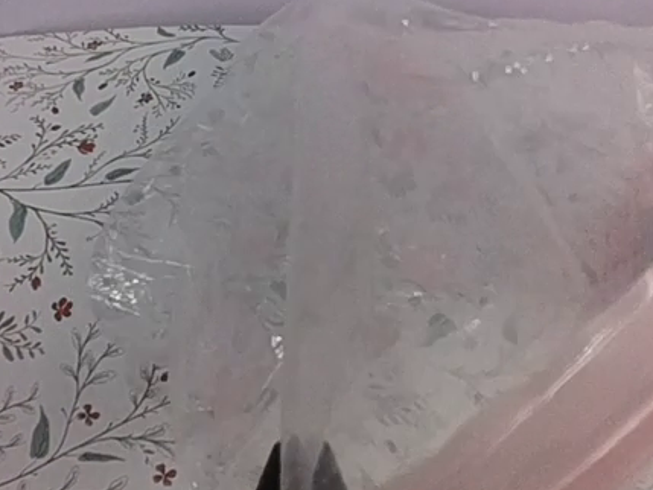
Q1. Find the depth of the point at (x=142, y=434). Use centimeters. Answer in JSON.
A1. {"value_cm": 29.6}

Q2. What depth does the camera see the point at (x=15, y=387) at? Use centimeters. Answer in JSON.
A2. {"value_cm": 29.5}

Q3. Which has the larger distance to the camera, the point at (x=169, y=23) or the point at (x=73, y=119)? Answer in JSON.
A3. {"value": "point at (x=169, y=23)"}

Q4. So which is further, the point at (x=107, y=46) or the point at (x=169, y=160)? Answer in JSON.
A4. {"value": "point at (x=107, y=46)"}

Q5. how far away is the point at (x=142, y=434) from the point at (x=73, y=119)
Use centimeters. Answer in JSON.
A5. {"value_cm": 28.4}

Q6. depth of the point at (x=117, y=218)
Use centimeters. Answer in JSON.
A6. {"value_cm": 37.2}

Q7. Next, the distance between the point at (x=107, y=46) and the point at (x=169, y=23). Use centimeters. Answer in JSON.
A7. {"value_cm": 7.6}

